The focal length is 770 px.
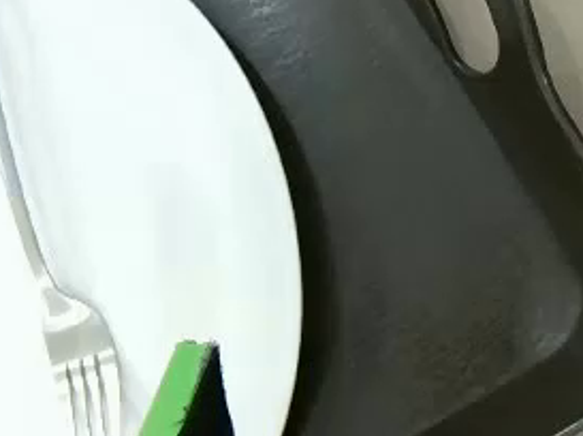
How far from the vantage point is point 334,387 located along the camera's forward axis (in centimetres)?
24.3

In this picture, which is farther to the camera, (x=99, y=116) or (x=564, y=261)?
(x=99, y=116)

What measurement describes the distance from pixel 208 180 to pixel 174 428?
0.126 metres

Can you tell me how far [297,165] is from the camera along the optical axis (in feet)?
0.814

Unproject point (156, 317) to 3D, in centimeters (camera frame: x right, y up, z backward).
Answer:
(-4.3, -3.2, -24.5)

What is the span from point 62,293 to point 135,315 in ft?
0.092

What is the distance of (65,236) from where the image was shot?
0.837ft

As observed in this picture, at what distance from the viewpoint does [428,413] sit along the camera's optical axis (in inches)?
9.19

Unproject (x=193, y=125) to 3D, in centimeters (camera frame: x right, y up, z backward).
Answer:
(-3.1, 2.8, -23.9)

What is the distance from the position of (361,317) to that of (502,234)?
51 millimetres

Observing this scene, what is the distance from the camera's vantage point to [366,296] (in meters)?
0.241

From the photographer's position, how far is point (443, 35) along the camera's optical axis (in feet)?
0.758

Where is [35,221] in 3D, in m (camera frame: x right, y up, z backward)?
(-0.088, -0.002, -0.258)

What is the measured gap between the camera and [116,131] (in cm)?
24.8

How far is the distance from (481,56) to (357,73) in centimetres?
4.0

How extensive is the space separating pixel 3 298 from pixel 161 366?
6.8cm

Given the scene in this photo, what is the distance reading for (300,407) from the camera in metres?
0.247

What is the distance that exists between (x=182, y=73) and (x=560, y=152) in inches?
4.62

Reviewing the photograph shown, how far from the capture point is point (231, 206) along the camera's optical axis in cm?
23.5
